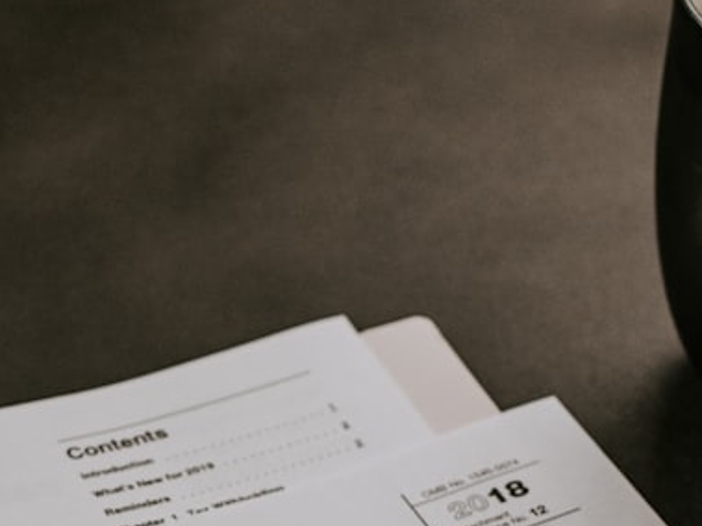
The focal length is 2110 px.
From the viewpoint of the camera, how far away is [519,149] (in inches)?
30.7

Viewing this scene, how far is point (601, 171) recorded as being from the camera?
769 mm

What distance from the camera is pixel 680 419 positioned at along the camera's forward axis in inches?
26.0

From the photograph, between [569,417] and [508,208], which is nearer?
[569,417]

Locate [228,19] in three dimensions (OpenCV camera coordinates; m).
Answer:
(-0.05, -0.10, 0.84)

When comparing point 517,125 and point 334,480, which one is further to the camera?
point 517,125

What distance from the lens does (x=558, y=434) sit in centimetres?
63

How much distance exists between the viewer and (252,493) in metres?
0.61

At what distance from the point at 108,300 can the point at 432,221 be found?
4.7 inches

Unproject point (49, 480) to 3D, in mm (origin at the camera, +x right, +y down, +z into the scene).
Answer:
(-87, 63, 607)

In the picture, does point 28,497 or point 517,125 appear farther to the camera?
point 517,125

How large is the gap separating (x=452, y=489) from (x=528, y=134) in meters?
0.22

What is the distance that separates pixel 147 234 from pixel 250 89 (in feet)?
0.33

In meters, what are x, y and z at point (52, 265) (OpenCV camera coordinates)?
(-0.10, 0.00, 0.71)

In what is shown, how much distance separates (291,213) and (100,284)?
8cm

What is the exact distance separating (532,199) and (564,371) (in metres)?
0.10

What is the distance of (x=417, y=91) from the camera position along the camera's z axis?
81 centimetres

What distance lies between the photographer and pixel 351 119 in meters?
0.79

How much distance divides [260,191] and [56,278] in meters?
0.09

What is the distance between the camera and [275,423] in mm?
631

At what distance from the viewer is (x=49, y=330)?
2.23ft
